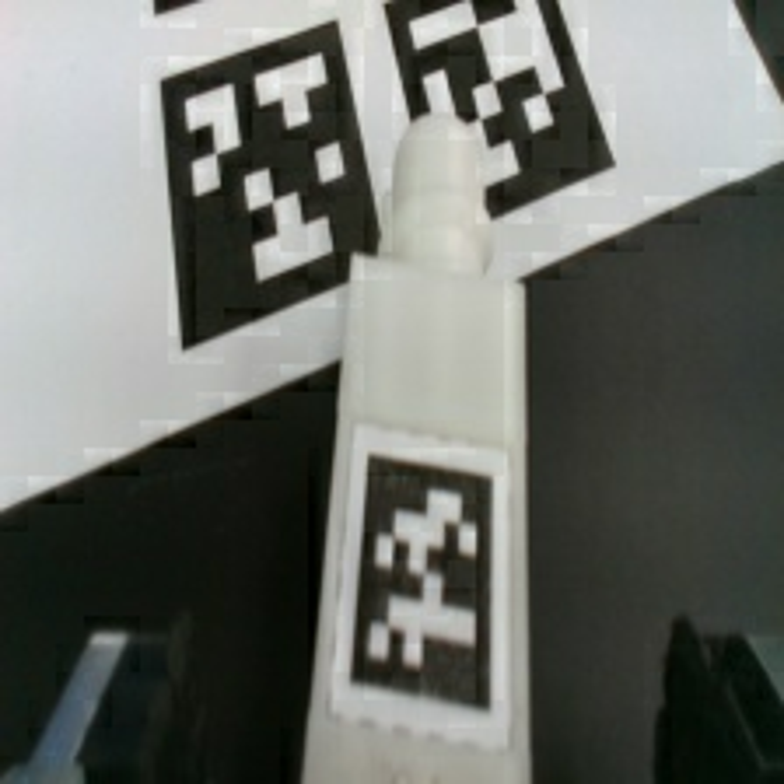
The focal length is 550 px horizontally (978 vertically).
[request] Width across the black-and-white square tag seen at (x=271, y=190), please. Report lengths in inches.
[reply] 1.9 in
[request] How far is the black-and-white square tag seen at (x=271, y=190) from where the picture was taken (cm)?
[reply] 13.7 cm
